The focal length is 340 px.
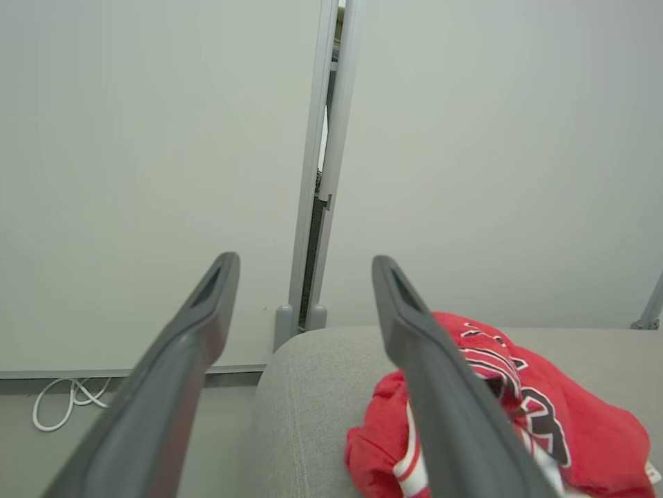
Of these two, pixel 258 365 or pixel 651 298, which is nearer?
pixel 258 365

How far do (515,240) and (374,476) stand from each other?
0.773m

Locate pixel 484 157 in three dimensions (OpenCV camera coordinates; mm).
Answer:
(332, -200, 754)

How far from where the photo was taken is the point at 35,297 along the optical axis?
61.2cm

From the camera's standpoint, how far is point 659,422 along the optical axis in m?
0.362

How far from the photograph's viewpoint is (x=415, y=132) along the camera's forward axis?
696 millimetres

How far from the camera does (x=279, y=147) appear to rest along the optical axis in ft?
2.107

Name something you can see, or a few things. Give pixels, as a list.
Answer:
- clothing [559, 407]

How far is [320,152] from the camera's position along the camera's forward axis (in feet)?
2.218

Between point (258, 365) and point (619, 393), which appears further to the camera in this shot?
point (258, 365)

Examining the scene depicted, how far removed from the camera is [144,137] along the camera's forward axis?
0.573 m

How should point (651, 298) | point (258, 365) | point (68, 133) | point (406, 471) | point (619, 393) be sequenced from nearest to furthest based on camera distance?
1. point (406, 471)
2. point (619, 393)
3. point (68, 133)
4. point (258, 365)
5. point (651, 298)

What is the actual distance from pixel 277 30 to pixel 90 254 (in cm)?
54.0

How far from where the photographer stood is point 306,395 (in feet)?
1.236

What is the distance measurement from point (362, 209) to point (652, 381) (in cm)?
52.0

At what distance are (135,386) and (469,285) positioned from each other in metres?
0.903

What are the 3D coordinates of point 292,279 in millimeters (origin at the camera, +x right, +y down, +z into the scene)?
(-88, 68, 748)

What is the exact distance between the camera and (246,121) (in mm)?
610
